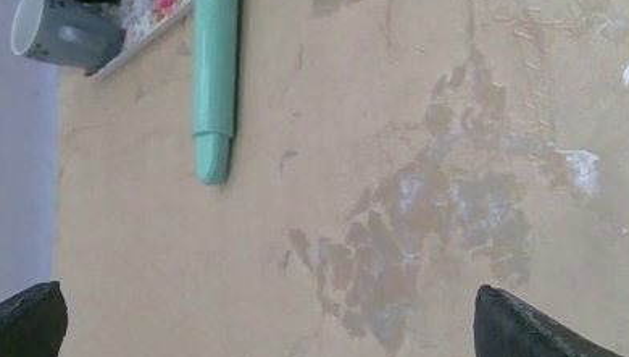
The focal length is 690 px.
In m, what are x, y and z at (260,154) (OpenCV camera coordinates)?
(-0.039, -0.017, 0.499)

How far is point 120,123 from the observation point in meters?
0.665

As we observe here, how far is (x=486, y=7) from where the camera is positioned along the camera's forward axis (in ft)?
1.253

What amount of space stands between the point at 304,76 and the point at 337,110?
0.046 m

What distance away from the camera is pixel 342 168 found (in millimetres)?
437

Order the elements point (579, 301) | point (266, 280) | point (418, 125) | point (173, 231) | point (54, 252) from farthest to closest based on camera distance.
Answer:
point (54, 252) > point (173, 231) > point (266, 280) > point (418, 125) > point (579, 301)

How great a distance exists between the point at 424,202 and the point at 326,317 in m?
0.096

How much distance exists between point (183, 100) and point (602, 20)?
35.6cm

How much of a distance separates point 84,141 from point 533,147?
0.506 m

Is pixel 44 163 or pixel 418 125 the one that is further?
pixel 44 163

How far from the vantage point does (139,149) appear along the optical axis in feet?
2.055

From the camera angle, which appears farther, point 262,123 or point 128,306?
point 128,306

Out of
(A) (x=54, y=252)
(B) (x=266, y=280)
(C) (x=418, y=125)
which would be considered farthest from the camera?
(A) (x=54, y=252)

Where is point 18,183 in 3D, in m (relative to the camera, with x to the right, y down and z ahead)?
(-0.329, 0.005, 0.762)

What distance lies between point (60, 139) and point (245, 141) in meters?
0.336

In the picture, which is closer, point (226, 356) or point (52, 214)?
point (226, 356)

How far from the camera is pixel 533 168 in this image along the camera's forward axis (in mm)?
343

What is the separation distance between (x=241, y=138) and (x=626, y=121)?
0.928 feet

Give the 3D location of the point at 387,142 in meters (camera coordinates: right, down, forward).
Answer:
(0.043, -0.021, 0.414)

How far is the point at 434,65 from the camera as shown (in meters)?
0.400

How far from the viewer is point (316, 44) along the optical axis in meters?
0.478

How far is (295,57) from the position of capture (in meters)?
0.491

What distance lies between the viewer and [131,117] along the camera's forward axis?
2.128 ft
